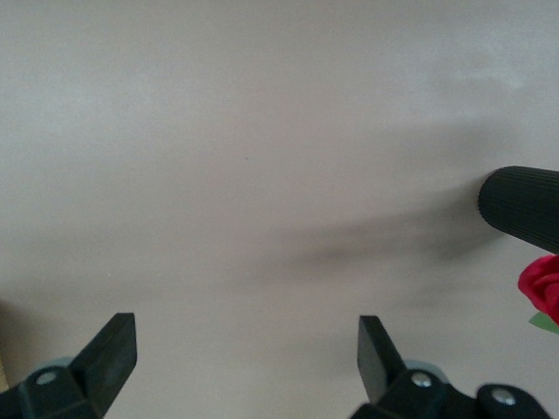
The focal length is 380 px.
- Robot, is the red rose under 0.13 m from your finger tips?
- No
